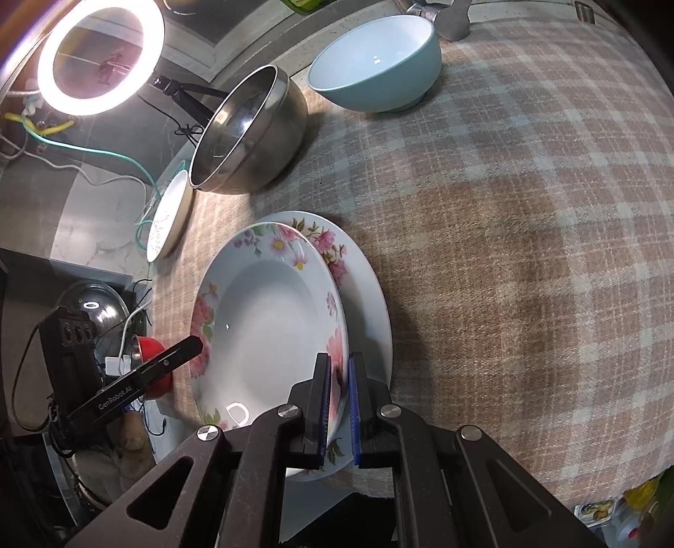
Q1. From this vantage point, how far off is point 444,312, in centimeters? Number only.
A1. 14.0

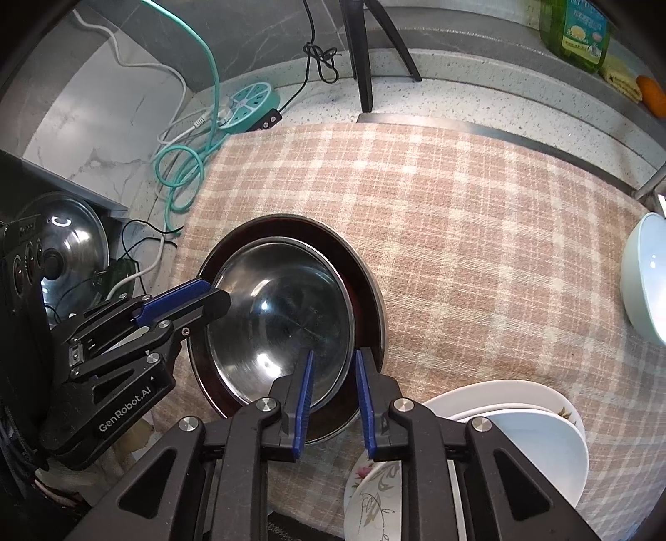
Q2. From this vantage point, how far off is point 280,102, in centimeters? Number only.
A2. 33.3

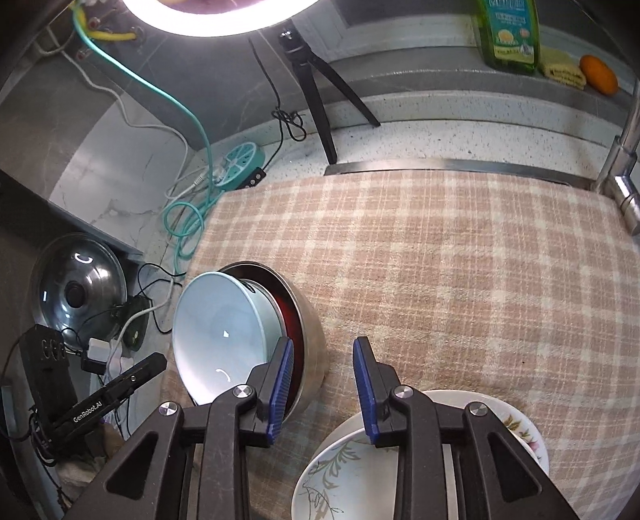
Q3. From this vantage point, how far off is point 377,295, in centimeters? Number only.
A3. 21.6

